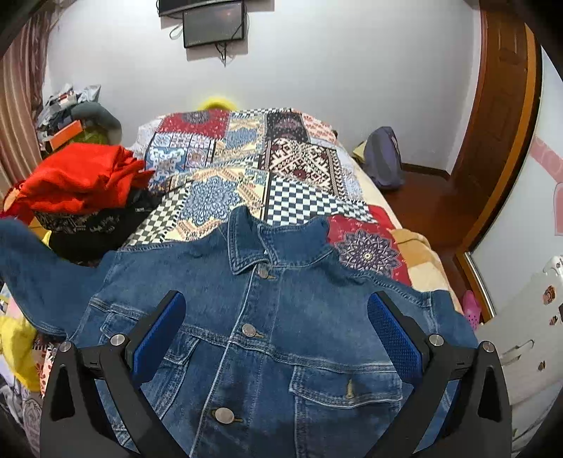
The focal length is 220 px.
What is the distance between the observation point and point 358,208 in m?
0.485

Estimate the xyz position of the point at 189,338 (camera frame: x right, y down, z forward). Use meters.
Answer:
(-0.086, 0.106, 0.189)

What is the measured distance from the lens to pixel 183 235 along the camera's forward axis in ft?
1.134

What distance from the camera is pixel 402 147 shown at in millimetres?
1451

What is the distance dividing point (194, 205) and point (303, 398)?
36.3cm

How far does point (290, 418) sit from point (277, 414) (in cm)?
1.4

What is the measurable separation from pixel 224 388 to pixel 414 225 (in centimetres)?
132.1

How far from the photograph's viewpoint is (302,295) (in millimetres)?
280

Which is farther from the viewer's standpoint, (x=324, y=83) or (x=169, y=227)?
(x=324, y=83)

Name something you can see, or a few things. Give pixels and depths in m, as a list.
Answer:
- backpack (384, 159): 1.268 m
- patchwork bedspread (246, 169): 0.471 m
- blue denim jacket (274, 317): 0.243 m

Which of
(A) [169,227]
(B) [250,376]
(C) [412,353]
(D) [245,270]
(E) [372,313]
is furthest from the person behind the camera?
(A) [169,227]

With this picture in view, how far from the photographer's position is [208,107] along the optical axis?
126.4cm

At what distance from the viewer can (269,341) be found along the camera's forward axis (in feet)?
0.697

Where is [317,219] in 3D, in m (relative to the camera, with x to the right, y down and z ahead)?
(0.068, -0.021, 0.342)

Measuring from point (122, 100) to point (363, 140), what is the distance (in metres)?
1.871

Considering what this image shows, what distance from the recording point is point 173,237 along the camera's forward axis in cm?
34.3

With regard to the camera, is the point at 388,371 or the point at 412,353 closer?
the point at 412,353

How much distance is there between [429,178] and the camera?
154.3 centimetres
